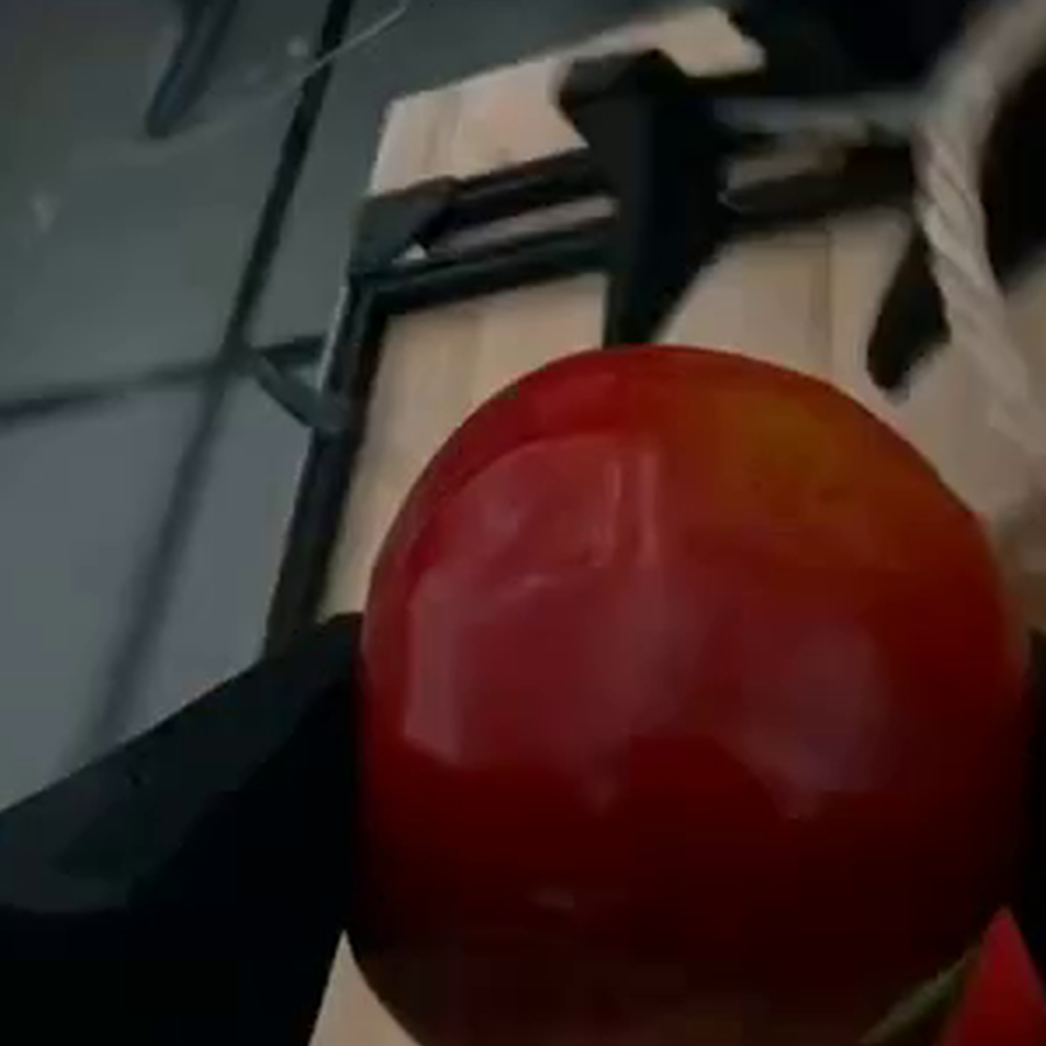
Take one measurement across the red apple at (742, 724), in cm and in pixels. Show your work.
Physical size ≈ 5.0 cm
Endpoints: (357, 715), (1028, 731)
Apparent size = √((1028 − 357)² + (731 − 715)²) = 671 px
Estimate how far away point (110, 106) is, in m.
2.892
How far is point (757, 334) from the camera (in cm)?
50.7
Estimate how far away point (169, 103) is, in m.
2.746
